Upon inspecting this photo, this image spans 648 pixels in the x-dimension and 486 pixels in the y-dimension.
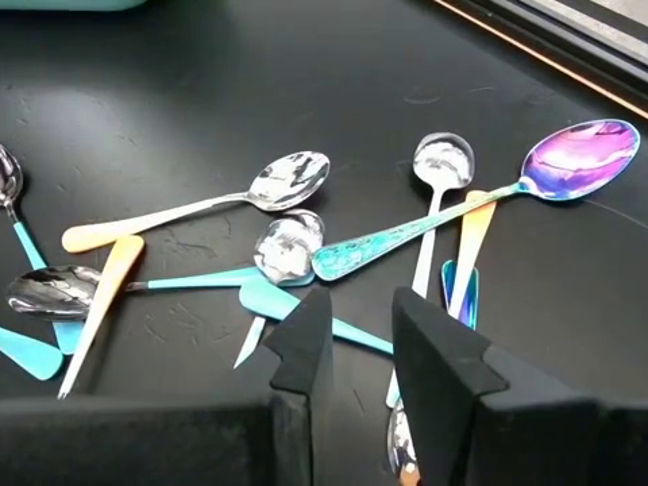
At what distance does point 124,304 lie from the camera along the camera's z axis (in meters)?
0.255

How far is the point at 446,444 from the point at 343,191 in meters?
0.218

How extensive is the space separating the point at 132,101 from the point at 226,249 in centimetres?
14.5

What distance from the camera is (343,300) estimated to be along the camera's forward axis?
0.823 feet

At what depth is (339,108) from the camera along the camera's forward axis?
1.010 ft

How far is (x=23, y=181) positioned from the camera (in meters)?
0.294

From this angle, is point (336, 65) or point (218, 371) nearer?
point (218, 371)

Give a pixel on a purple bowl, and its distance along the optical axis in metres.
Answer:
(581, 155), 0.259 metres

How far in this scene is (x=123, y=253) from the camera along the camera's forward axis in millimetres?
258

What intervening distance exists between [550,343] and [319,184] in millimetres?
156

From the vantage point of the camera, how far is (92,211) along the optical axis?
0.282m

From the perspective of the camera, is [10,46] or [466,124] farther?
[10,46]

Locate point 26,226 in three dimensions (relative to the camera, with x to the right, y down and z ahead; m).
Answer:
(-0.195, -0.011, 0.279)

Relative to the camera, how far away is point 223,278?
0.841 feet

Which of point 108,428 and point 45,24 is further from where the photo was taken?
point 45,24

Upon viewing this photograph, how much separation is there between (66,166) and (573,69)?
0.362 m

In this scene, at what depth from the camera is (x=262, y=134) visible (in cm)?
30.2

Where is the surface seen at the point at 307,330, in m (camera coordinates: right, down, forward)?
(-0.003, 0.016, 0.080)
